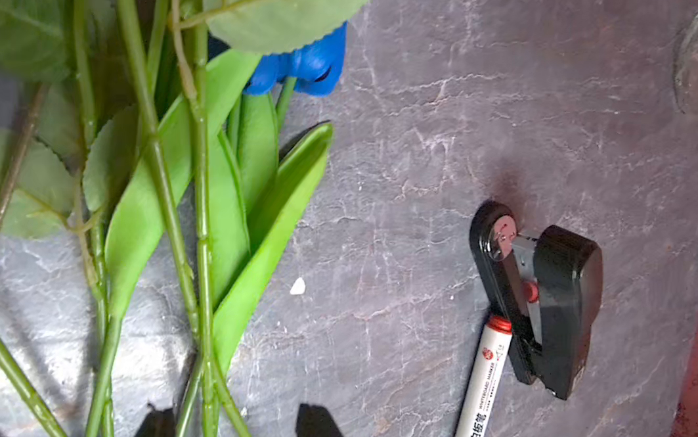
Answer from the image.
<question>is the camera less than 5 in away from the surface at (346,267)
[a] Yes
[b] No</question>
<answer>b</answer>
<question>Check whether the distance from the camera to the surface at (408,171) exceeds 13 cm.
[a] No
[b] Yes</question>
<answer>b</answer>
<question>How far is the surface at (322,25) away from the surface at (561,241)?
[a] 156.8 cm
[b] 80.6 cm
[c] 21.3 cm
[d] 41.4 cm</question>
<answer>c</answer>
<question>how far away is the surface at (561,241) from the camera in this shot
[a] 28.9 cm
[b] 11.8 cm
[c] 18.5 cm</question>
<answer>a</answer>
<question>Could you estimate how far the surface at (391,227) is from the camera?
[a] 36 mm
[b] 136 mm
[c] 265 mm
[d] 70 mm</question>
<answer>c</answer>
